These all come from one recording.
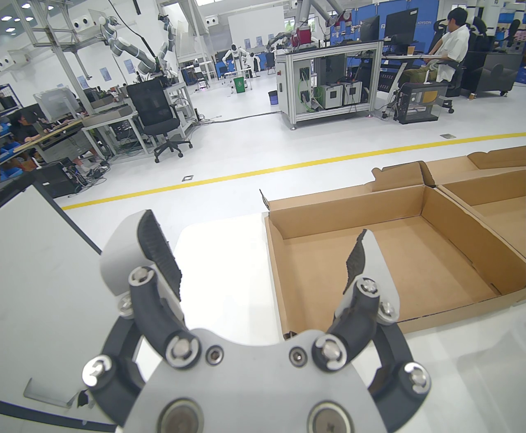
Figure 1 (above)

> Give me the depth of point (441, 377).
The distance from the camera to point (441, 377) is 0.20 meters.
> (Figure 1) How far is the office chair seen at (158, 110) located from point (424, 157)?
A string stretched from the office chair seen at (158, 110) to point (424, 157) would measure 3.38 meters.
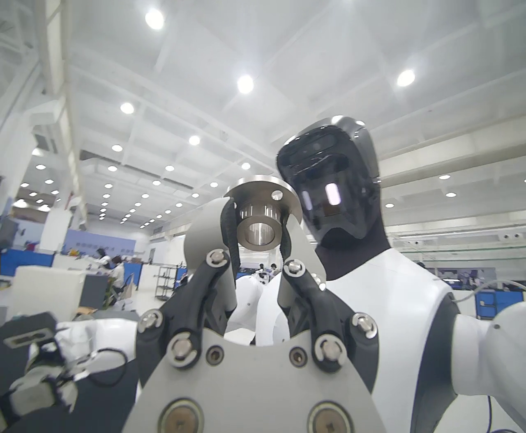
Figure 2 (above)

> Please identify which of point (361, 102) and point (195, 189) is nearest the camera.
Looking at point (361, 102) and point (195, 189), what sits nearer the lens is point (361, 102).
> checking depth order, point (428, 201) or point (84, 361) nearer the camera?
When point (428, 201) and point (84, 361) are compared by distance to the camera, the closer is point (84, 361).
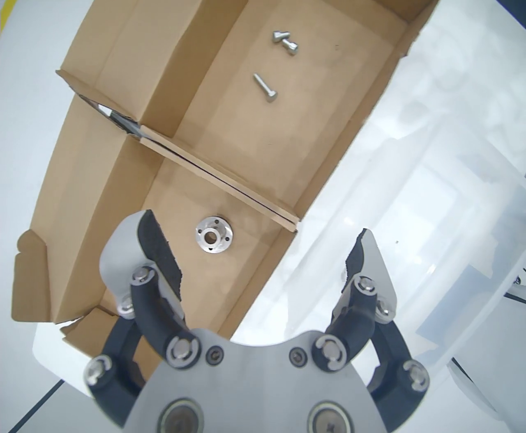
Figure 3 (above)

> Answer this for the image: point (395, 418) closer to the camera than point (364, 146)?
Yes.
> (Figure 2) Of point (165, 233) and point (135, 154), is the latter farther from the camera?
No.
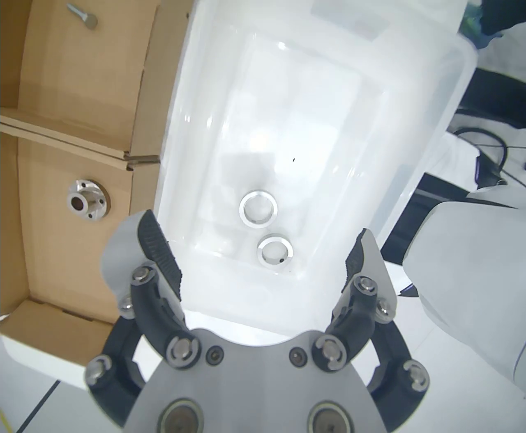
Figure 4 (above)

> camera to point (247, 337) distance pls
The distance between the lens and point (247, 337) is 0.34 meters.
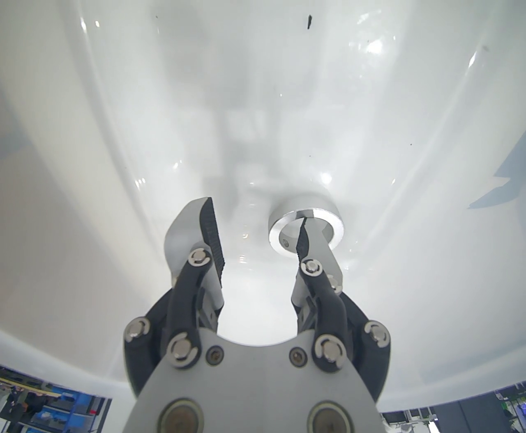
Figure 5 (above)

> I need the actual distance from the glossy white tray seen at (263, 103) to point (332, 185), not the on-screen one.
The actual distance between the glossy white tray seen at (263, 103) and point (332, 185) is close to 0.06 meters.
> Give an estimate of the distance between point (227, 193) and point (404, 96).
The real-world distance between point (227, 193) and point (404, 96) is approximately 0.11 meters.
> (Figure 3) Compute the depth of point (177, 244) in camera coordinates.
Point (177, 244) is at a depth of 0.30 meters.
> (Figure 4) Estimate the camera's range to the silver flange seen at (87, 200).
The estimated depth of the silver flange seen at (87, 200) from the camera is 0.24 meters.
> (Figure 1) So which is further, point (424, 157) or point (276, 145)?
Out of point (424, 157) and point (276, 145), the one further from the camera is point (276, 145).
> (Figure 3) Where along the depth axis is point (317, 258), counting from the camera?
Judging by eye, point (317, 258) is 0.30 meters from the camera.
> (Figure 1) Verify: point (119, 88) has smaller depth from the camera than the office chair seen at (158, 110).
No.
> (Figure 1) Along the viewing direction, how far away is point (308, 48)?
Point (308, 48) sits 2.53 meters from the camera.
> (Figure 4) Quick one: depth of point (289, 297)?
Along the camera's viewing axis, point (289, 297) is 0.31 meters out.
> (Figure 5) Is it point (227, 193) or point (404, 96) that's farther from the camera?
Out of point (227, 193) and point (404, 96), the one further from the camera is point (227, 193).
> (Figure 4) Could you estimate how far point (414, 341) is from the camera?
The z-distance from the camera to point (414, 341) is 1.03 meters.
